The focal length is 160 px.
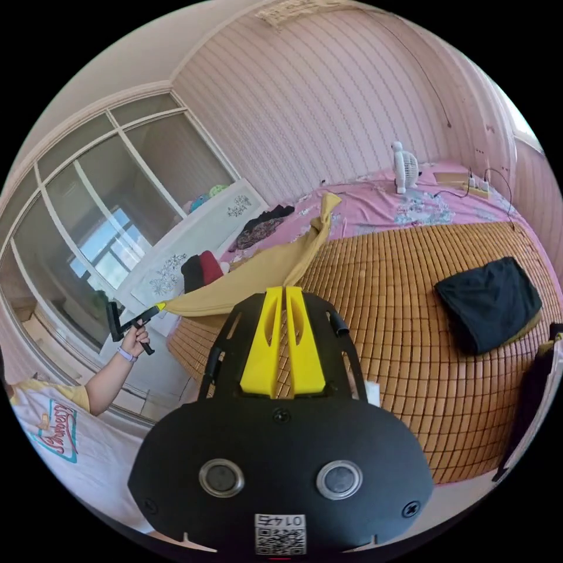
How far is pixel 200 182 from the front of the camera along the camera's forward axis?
68.57 inches

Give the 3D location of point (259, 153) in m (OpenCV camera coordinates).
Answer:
(-0.254, -1.497, 1.478)

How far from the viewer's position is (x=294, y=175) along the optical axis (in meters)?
1.579

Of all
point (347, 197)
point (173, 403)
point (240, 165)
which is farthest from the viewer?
point (240, 165)

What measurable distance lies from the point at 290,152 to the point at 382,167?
0.928m

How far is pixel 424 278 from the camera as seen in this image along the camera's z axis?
0.373 meters

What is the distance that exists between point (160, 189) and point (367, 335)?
5.972 ft

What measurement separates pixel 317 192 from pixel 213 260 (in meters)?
1.204

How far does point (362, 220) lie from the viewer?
733 millimetres

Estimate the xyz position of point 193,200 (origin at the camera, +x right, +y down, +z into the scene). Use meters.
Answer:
(-1.094, -1.061, 1.698)

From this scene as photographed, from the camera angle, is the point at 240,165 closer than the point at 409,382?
No

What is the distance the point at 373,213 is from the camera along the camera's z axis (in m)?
0.728

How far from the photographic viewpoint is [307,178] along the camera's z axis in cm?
155.0

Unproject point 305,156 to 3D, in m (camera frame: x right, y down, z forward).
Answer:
(0.237, -1.333, 1.360)

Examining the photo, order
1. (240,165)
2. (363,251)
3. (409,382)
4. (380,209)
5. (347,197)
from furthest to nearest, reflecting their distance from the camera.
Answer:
1. (240,165)
2. (347,197)
3. (380,209)
4. (363,251)
5. (409,382)

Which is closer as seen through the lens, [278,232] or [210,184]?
[278,232]

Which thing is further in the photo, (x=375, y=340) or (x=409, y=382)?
(x=375, y=340)

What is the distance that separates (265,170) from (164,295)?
1688 millimetres

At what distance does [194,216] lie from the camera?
52.75 inches

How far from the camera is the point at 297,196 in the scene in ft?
5.751

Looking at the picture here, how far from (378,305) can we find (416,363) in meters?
0.193

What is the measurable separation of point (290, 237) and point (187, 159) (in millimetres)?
1928

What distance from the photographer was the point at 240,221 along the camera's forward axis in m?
1.684
